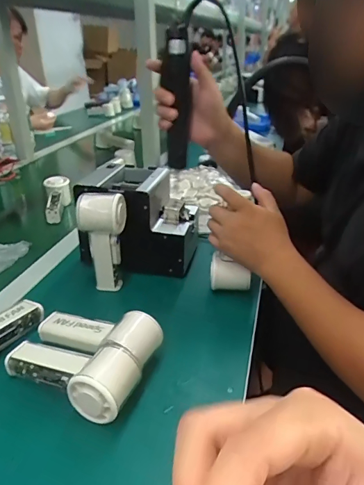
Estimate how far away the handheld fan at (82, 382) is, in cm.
42.5
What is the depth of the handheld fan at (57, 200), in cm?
88.9
